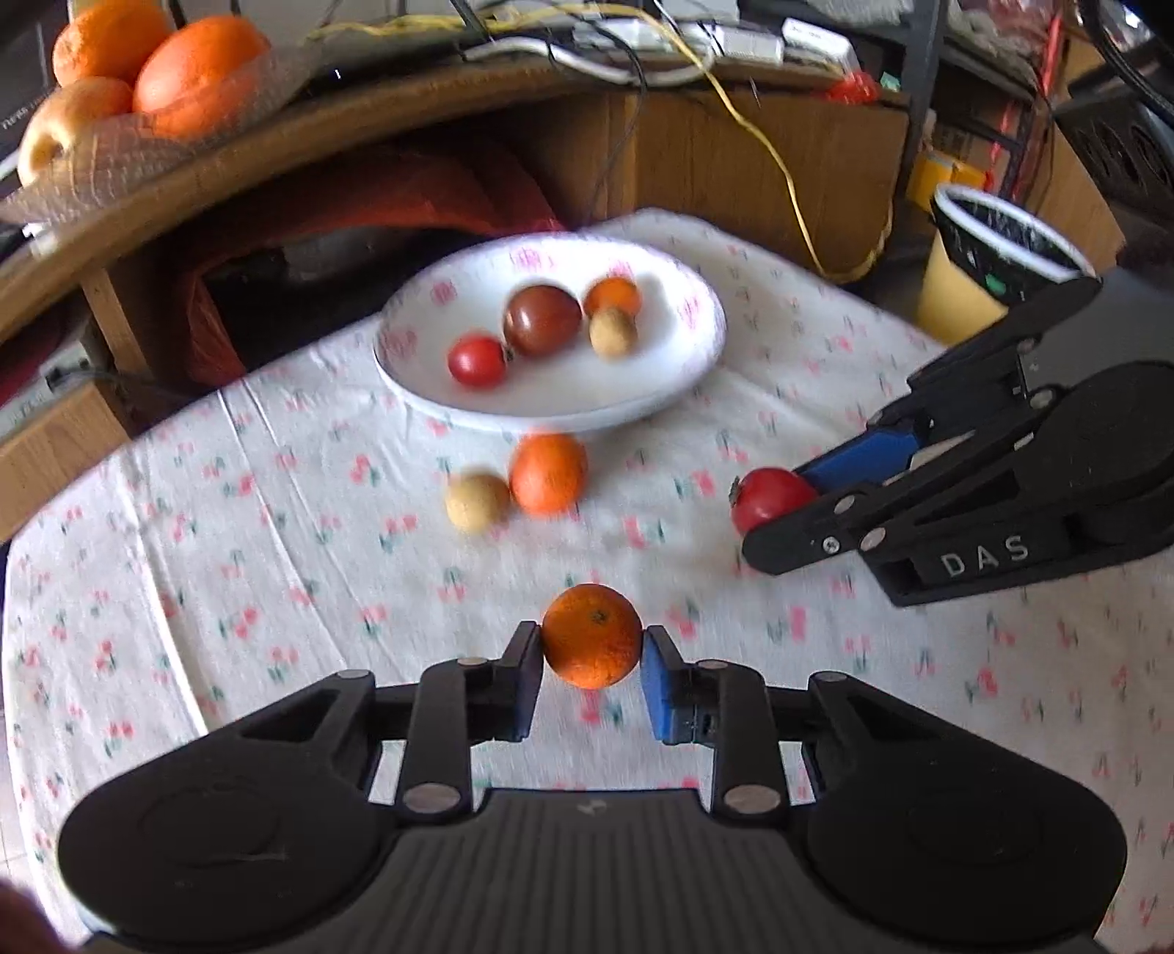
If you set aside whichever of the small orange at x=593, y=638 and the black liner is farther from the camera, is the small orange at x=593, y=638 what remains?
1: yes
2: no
1
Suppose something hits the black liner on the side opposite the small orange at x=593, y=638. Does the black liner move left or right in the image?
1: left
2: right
1
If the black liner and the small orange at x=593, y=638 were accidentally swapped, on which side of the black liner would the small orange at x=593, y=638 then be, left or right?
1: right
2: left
1
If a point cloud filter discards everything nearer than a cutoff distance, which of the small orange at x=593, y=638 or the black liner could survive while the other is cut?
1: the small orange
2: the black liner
2
